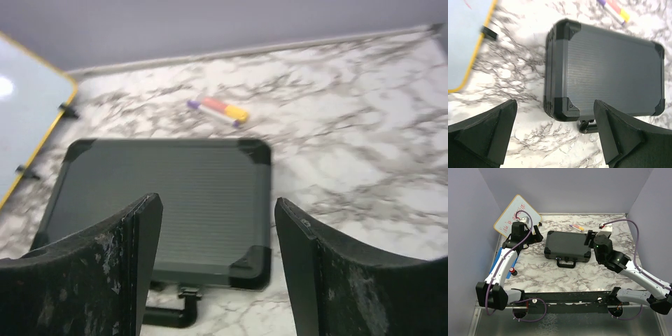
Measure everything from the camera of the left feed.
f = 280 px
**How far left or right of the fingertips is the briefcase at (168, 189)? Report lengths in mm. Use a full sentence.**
The horizontal offset in the image from the tool tip to the briefcase at (168, 189) is 74 millimetres to the left.

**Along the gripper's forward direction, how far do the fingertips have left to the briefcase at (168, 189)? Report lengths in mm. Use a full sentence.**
The along-axis distance from the fingertips to the briefcase at (168, 189) works out to 148 millimetres.

